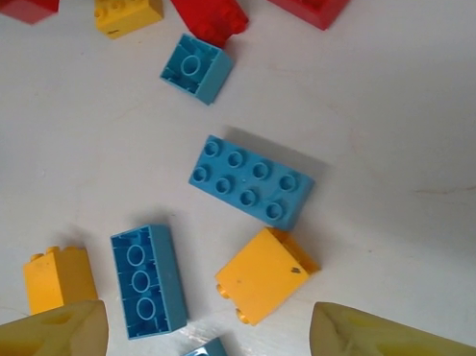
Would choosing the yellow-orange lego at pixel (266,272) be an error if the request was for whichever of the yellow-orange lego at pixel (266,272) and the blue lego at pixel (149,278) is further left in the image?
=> yes
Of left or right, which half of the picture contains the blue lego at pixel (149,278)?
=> left
